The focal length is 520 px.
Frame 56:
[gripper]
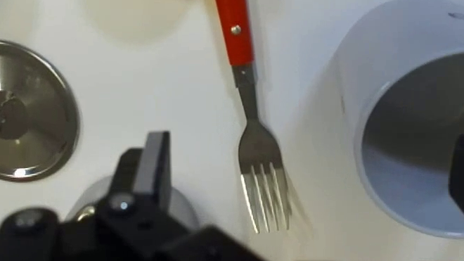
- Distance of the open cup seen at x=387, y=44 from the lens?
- 21.8 cm
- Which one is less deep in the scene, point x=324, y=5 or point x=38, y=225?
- Point x=38, y=225
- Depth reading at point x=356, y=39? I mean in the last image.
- 25.8 cm
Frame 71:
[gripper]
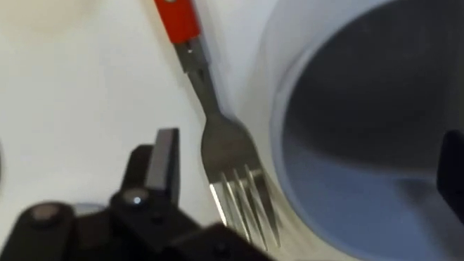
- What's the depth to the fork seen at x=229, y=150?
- 24.7 cm
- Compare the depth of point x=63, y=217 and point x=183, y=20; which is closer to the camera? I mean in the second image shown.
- Point x=63, y=217
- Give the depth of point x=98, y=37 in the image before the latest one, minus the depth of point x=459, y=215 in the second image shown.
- 15.0 cm
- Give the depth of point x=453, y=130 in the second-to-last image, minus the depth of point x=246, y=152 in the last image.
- 3.8 cm
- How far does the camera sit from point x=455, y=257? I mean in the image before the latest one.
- 33.4 cm
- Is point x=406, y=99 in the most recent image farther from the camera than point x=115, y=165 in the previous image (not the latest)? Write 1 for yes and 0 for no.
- 0
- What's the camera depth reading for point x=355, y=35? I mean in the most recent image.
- 21.8 cm
